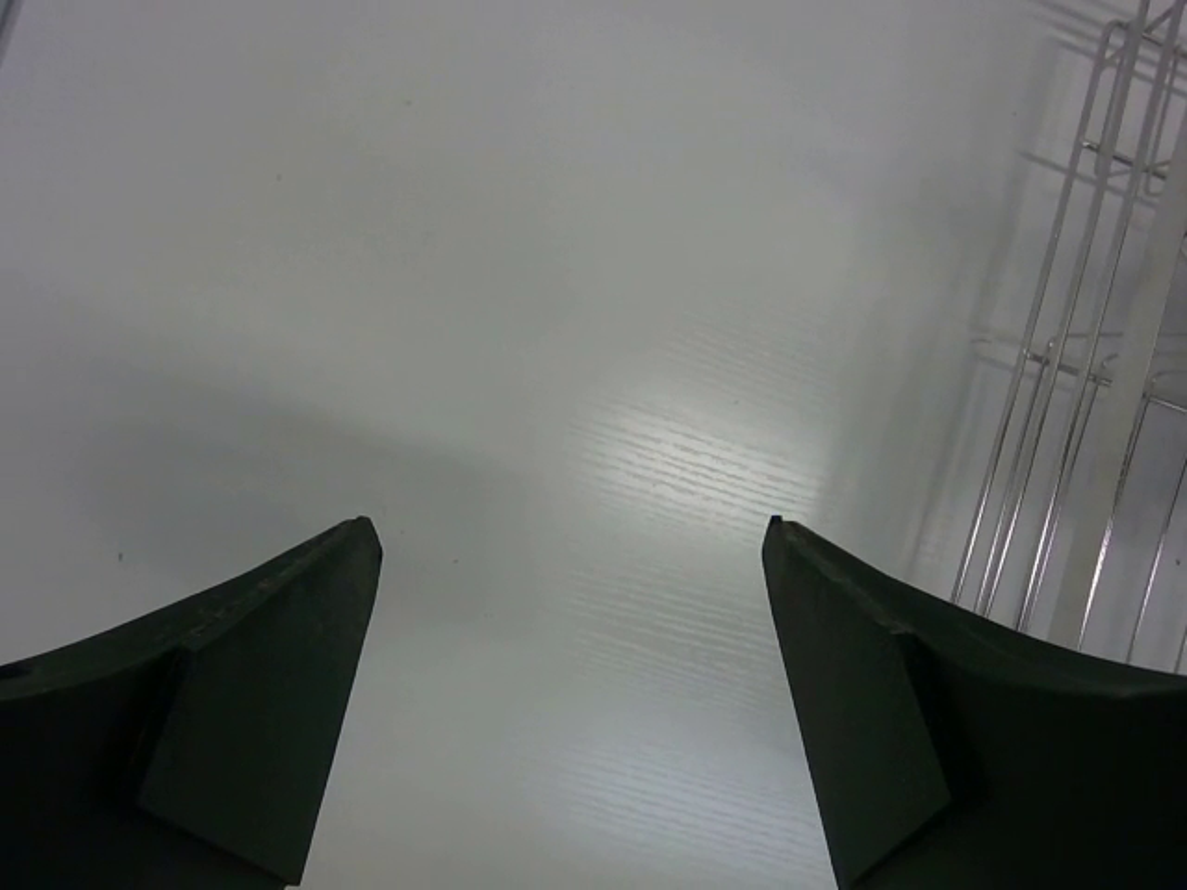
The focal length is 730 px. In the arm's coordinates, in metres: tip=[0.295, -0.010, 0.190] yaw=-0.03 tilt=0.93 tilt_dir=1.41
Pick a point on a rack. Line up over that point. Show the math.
Rack: at (1095, 356)
Spot straight below the gripper: (517, 507)
Offset right in the picture ≈ 0.299 m
Offset up in the picture ≈ 0.073 m
Picture right, in the arm's axes = (cos(yaw), sin(yaw)) = (cos(-0.03), sin(-0.03)) = (1.000, -0.030)
Picture up, in the arm's axes = (-sin(yaw), cos(yaw)) = (0.030, 1.000)
Move = offset right · picture right + offset up · picture up = 0.299 · (1.000, -0.030) + 0.073 · (0.030, 1.000) = (0.301, 0.064) m
Goal = tip + move = (0.295, -0.010) + (0.301, 0.064) = (0.596, 0.054) m
Length of the move = √(0.301² + 0.064²) = 0.308 m
Lined up before the move (within 0.02 m)? 0.308 ≥ 0.02, so no
